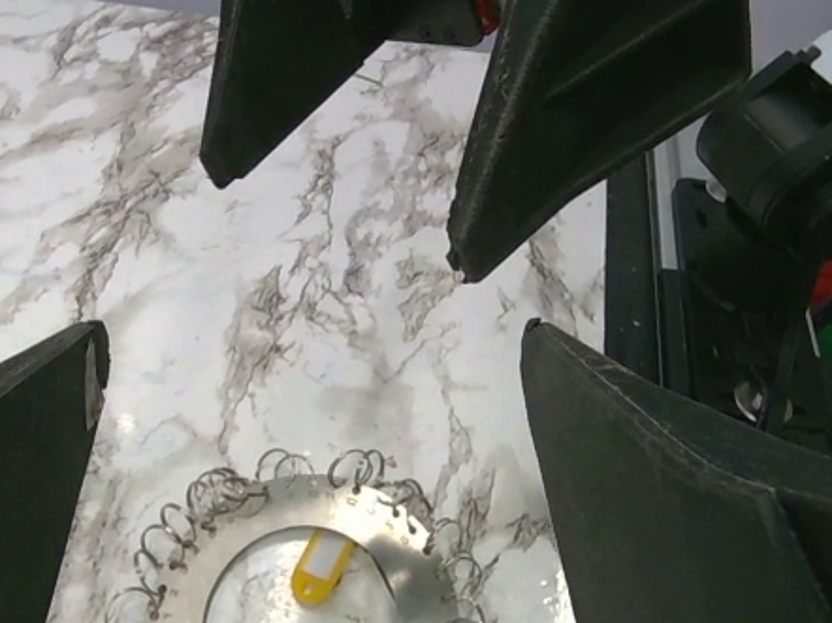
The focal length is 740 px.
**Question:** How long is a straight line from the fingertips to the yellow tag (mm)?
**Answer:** 235mm.

